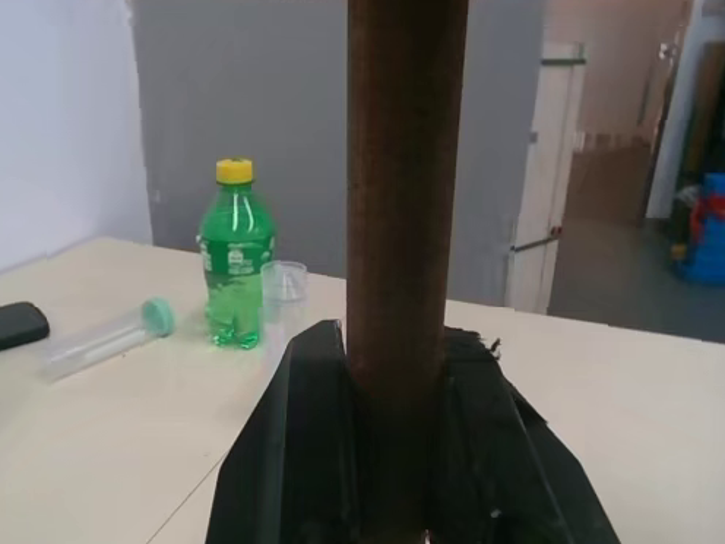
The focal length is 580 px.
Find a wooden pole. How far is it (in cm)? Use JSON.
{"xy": [407, 12], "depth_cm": 6.2}
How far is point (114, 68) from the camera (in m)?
0.781
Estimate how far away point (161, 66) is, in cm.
81.0
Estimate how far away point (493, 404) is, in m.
0.071
